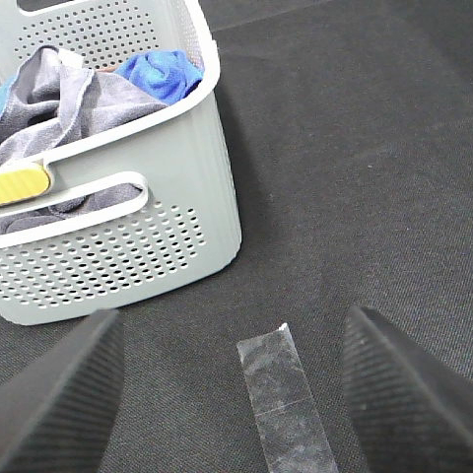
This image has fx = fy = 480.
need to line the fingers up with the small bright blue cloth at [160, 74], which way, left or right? Going by the photo, left.
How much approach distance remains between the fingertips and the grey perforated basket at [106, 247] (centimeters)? 24.3 centimeters.
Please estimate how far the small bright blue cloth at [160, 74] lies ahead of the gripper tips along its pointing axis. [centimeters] Approximately 43.0 centimeters.
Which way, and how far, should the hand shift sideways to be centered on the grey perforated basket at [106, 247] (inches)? My estimate is 3.7 inches to the left.
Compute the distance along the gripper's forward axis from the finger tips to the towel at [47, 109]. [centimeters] Looks like 37.4 centimeters.
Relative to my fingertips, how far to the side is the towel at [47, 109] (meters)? It's 0.171 meters to the left.
